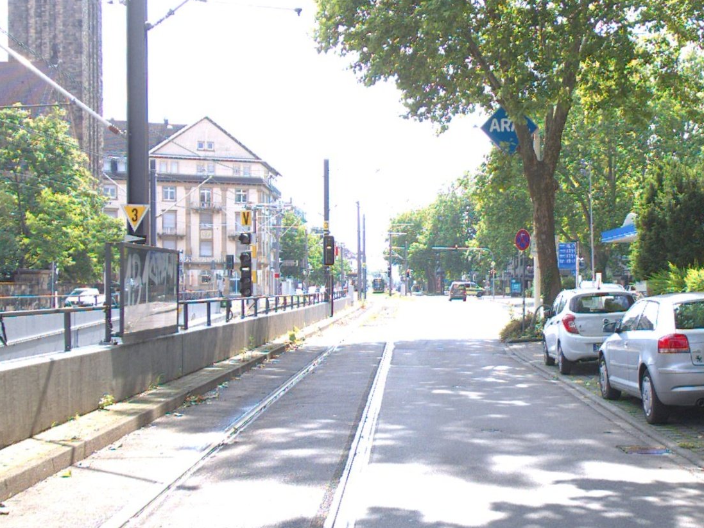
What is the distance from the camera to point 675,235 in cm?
3918

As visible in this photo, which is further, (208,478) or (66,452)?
(66,452)

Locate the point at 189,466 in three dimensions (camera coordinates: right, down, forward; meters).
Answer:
(-1.39, 1.67, 9.07)

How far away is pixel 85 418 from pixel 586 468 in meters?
5.34

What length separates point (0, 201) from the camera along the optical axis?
70300 millimetres

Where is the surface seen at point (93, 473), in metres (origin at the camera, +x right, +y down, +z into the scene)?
(-2.16, 1.68, 8.86)

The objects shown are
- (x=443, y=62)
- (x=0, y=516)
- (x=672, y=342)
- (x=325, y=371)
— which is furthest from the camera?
(x=443, y=62)

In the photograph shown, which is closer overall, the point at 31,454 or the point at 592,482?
the point at 592,482

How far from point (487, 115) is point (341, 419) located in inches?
1119

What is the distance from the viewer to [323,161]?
158 feet

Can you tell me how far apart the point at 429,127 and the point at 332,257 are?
11960 millimetres

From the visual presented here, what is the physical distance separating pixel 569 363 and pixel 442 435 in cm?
820

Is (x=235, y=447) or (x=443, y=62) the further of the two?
(x=443, y=62)

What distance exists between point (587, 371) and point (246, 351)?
7.58 meters

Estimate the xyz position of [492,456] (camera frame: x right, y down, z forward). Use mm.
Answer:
(1285, 1679, 9383)

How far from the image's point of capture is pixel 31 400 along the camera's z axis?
9749 millimetres

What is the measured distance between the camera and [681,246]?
3911cm

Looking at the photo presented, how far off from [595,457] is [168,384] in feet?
23.9

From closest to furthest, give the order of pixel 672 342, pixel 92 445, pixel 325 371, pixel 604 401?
pixel 92 445, pixel 672 342, pixel 604 401, pixel 325 371

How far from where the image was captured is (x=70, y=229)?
6684 cm

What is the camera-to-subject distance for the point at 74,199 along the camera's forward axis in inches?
2935

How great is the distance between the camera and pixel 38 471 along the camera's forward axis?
8.30 meters

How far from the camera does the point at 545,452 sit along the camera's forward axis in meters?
9.62
